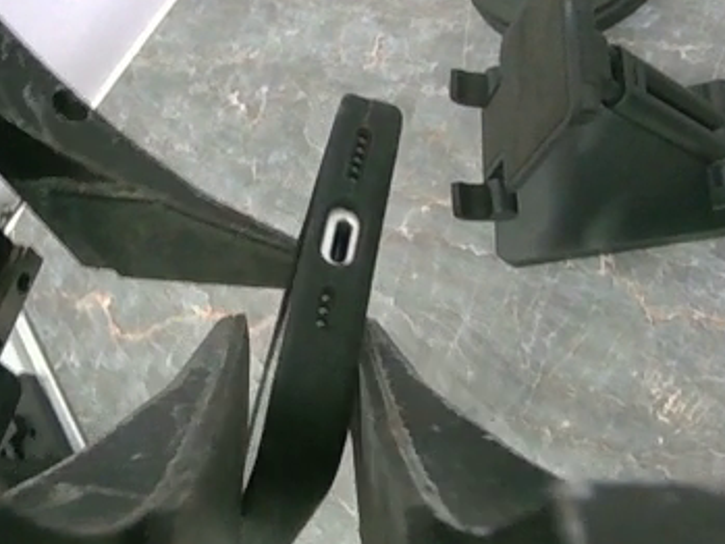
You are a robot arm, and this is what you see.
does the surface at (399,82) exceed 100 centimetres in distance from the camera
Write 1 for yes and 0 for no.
0
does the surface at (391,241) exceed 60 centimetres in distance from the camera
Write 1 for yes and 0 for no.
0
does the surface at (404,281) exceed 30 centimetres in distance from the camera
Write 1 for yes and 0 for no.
1
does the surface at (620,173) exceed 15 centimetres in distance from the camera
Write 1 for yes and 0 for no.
1
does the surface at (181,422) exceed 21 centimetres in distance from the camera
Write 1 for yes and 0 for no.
0
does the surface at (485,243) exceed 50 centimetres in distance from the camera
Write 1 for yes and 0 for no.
0
